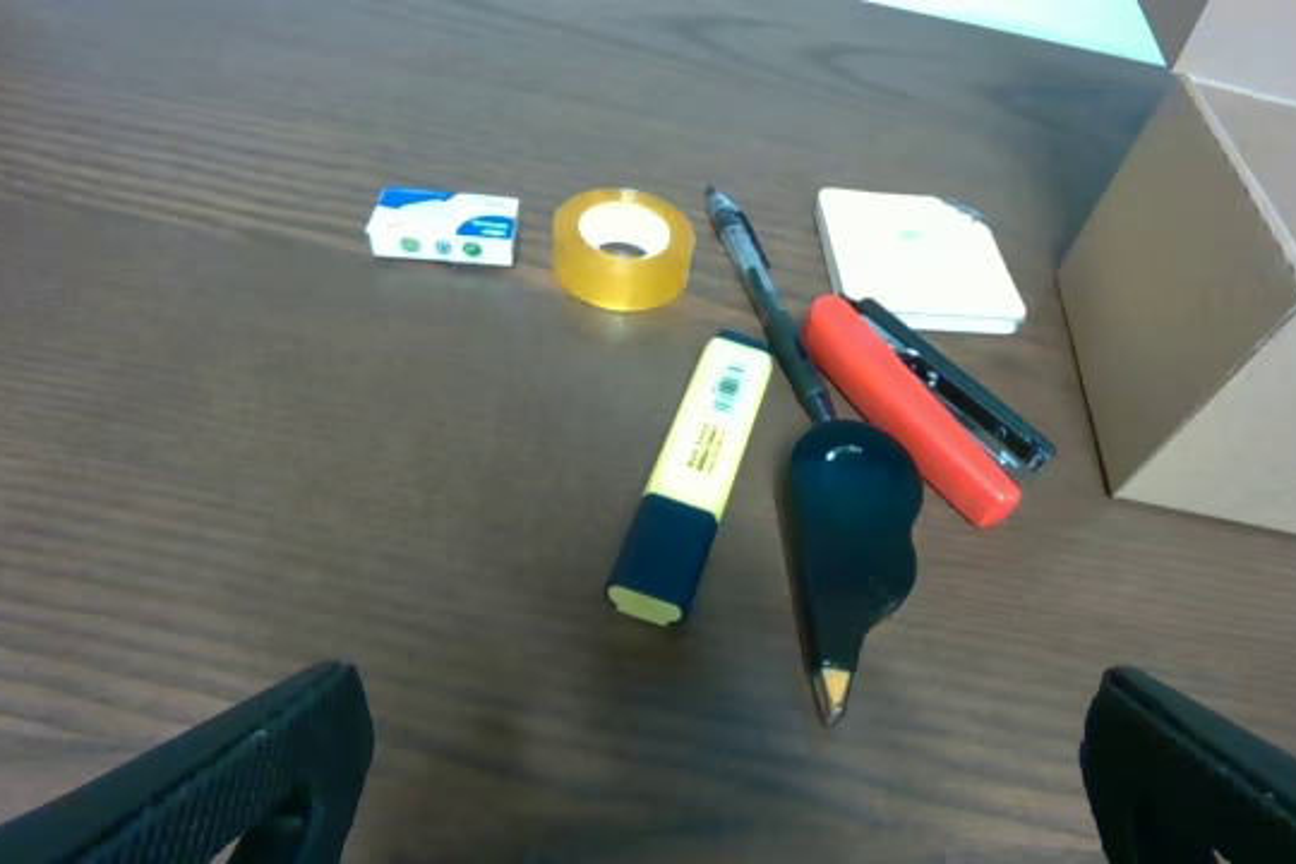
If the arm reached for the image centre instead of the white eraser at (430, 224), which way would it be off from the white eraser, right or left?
right
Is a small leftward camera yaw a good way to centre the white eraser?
yes
